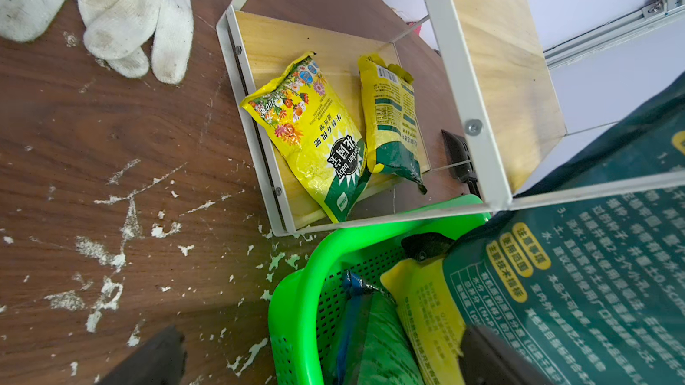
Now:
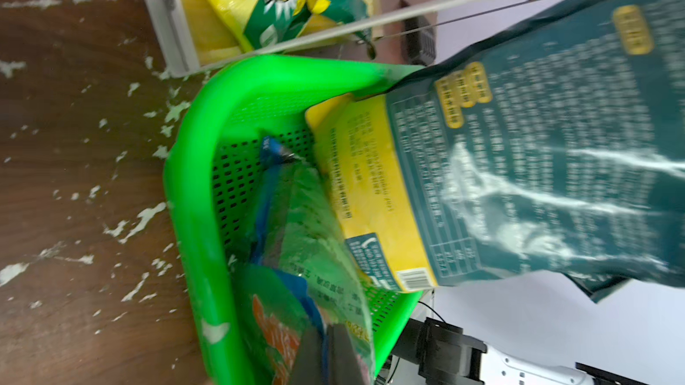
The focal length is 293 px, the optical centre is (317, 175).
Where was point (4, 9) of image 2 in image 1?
[188, 214]
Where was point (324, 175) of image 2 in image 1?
[396, 309]
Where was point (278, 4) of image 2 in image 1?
[347, 176]
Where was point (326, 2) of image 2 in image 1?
[381, 166]
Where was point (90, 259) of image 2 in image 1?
out of view
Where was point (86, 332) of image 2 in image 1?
out of view
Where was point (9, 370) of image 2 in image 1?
out of view
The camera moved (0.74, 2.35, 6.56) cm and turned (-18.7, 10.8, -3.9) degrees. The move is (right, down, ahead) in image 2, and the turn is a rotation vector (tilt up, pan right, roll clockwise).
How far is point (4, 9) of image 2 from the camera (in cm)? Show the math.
Match in image 1: (188, 214)
Lens distortion: small, but non-square pixels can throw off triangulation
Depth by eye: about 14.3 cm
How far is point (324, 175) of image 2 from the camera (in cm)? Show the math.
Match in image 1: (396, 309)
Lens distortion: small, but non-square pixels can throw off triangulation
Depth by eye: about 22.8 cm
